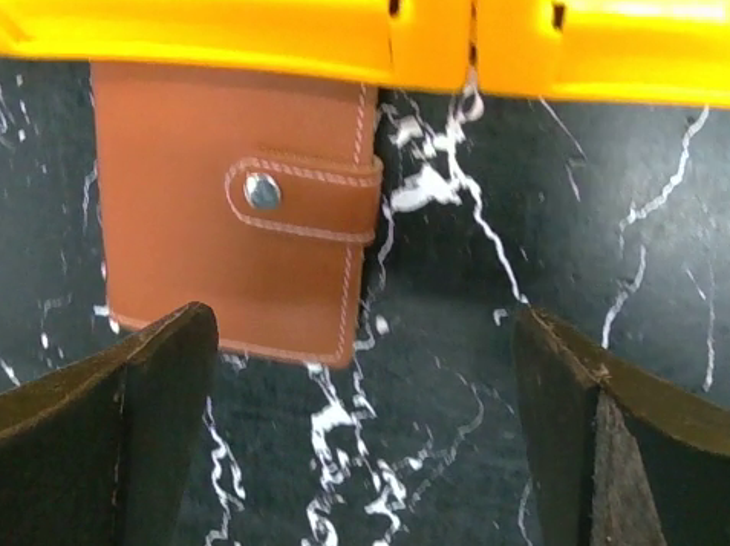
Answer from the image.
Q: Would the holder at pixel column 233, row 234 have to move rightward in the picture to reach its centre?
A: yes
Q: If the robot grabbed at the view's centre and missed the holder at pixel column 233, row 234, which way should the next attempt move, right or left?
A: left
